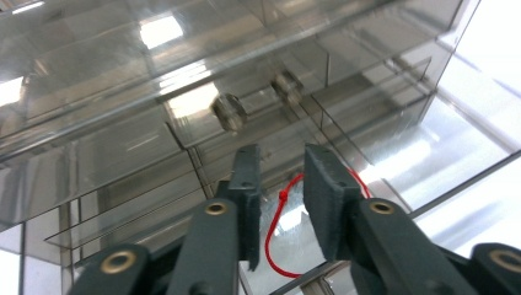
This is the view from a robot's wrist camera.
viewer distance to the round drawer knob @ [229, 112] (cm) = 10
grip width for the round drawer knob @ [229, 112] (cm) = 1
